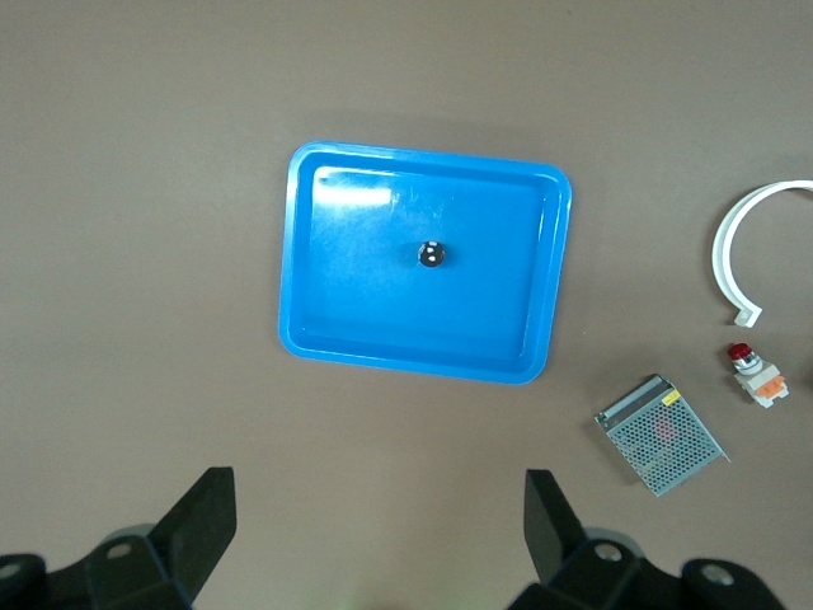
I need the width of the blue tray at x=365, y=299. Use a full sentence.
The blue tray at x=365, y=299 measures 33.4 cm across.
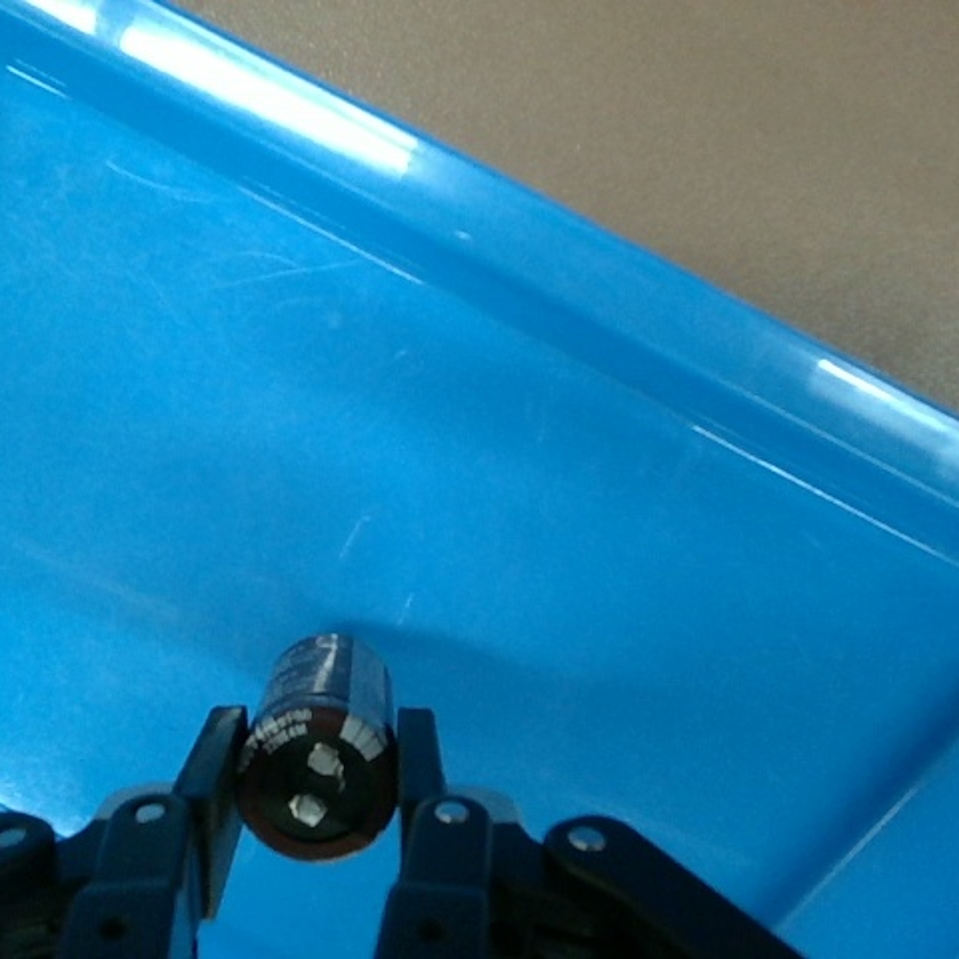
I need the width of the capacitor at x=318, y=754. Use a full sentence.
The capacitor at x=318, y=754 measures 2.8 cm across.
